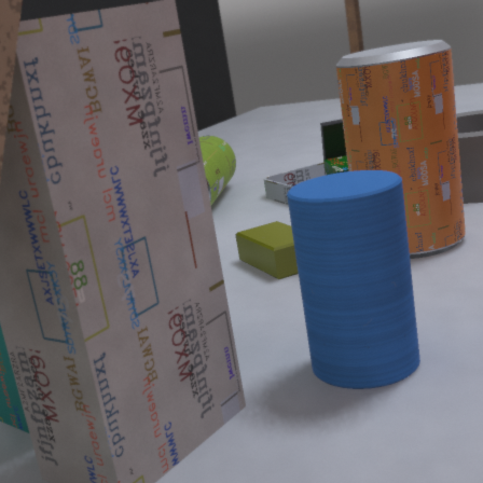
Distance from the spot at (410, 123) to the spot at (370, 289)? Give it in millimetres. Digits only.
165
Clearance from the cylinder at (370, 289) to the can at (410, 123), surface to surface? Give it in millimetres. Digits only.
114
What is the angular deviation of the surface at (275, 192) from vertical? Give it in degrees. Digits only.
0
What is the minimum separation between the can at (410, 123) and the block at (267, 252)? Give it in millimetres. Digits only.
27
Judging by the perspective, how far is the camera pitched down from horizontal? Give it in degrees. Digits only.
16
